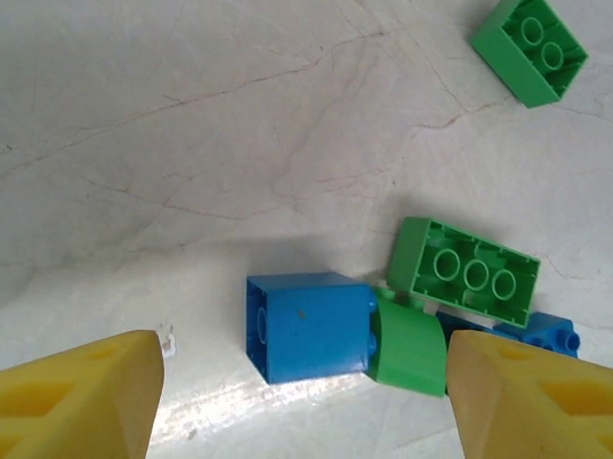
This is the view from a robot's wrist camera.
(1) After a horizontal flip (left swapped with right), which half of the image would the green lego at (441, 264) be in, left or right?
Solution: left
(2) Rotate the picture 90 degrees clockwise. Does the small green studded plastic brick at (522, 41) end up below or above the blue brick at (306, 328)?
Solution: below
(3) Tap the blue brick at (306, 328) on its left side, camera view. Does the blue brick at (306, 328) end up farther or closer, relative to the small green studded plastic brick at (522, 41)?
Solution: closer
